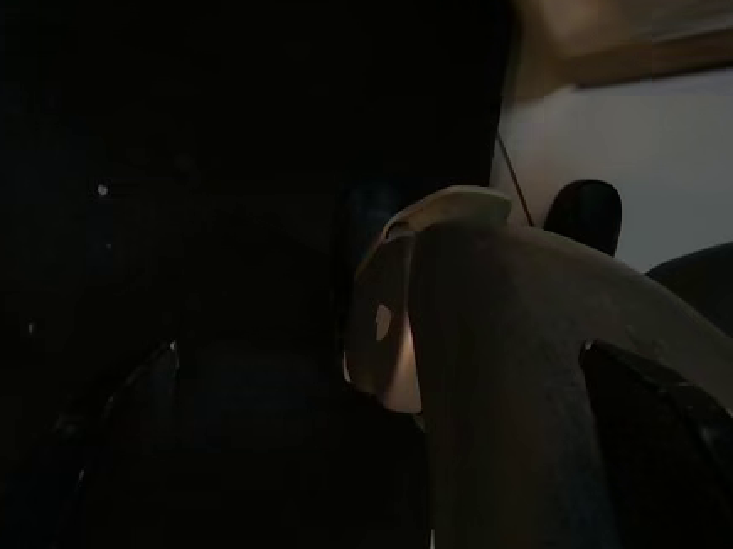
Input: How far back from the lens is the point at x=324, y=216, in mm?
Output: 617
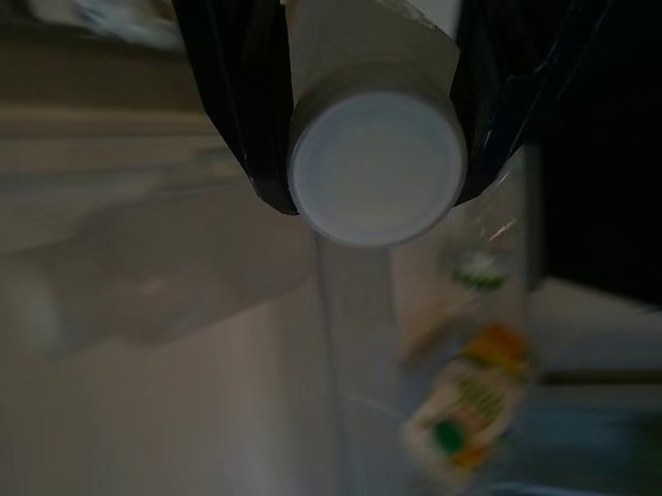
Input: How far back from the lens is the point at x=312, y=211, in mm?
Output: 81
